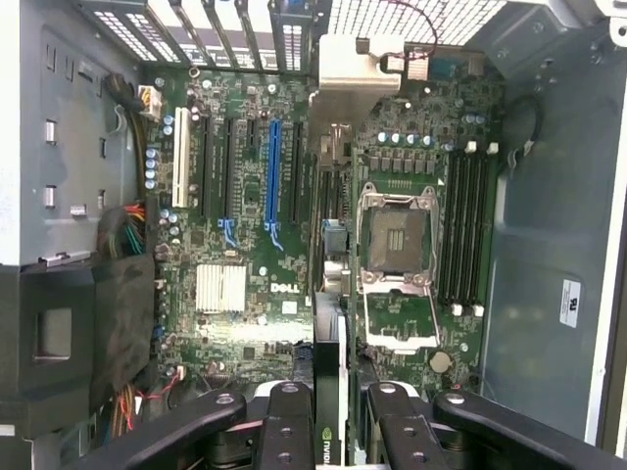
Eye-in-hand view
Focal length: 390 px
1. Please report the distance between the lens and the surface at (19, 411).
Looks like 21.8 cm.
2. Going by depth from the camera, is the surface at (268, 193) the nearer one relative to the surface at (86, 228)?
no
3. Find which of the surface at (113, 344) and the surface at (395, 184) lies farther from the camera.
It's the surface at (395, 184).
